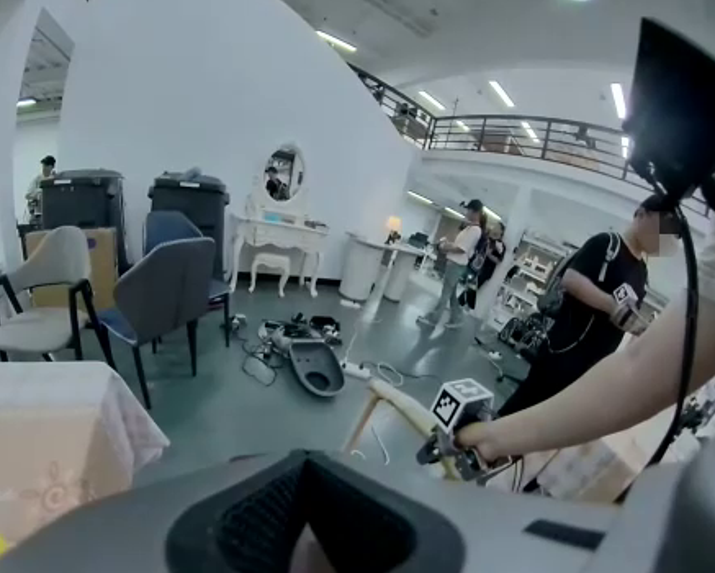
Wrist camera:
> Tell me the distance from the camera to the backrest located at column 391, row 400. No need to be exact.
approx. 0.5 metres
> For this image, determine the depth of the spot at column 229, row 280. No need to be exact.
approx. 2.4 metres
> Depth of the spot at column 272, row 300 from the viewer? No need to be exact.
approx. 2.4 metres
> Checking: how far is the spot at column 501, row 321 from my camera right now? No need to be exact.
approx. 3.8 metres
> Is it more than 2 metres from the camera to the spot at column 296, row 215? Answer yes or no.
yes
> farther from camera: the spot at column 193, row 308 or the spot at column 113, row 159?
the spot at column 113, row 159
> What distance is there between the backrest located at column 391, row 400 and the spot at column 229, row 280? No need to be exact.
approx. 2.4 metres
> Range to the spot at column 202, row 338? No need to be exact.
approx. 1.4 metres
